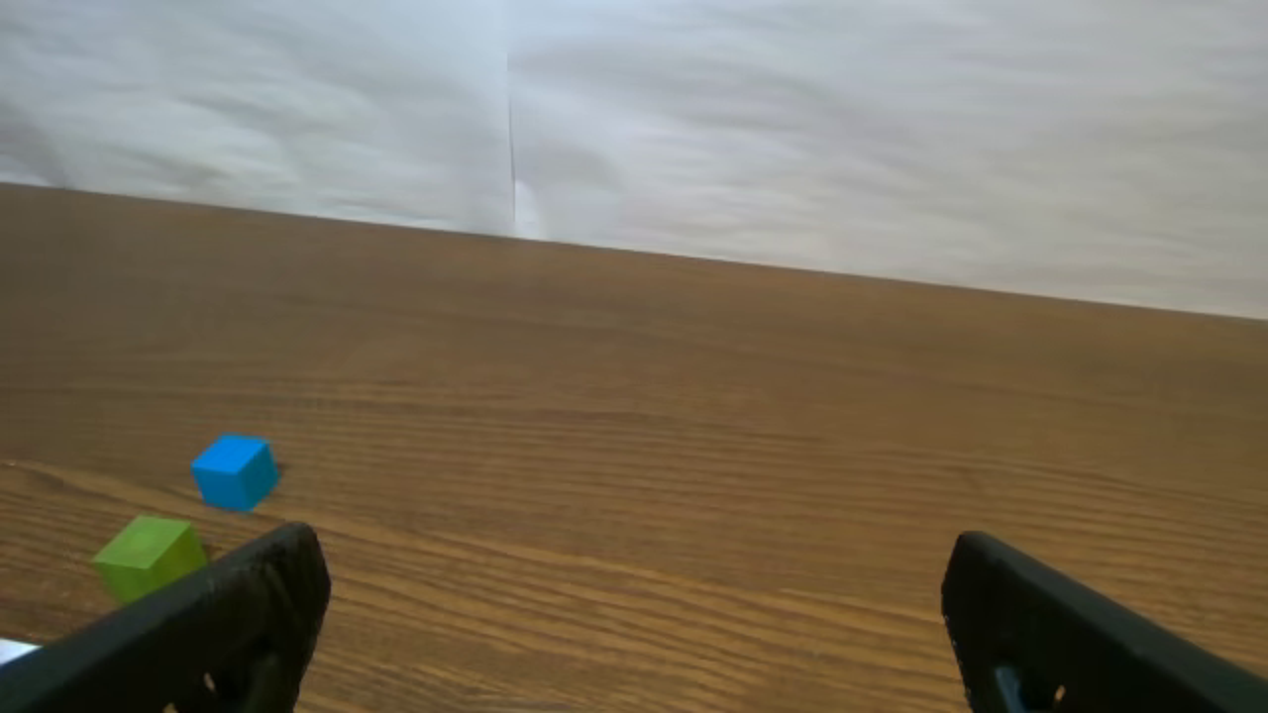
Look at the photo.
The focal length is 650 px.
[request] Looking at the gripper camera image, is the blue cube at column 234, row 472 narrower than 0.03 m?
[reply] no
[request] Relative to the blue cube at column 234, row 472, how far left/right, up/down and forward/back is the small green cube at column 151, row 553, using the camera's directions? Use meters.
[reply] left: 0.005, then down: 0.026, then back: 0.049
